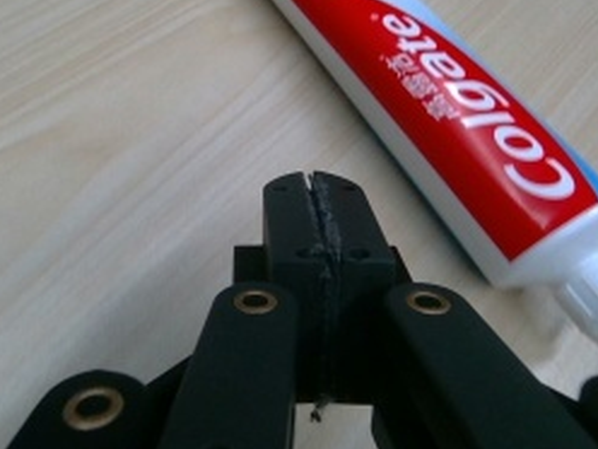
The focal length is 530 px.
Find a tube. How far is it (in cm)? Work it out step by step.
Position in the image: (425, 92)
Opposite edges: (384, 142), (470, 54)
Apparent span = √((470 - 384)² + (142 - 54)²) = 123 px
Physical span ≈ 3.6 cm
Depth = focal length · physical span / apparent span = 530 · 3.6 / 123 = 15.5 cm
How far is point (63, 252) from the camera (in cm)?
14.2
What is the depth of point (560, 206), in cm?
12.3
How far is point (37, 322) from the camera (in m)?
0.13
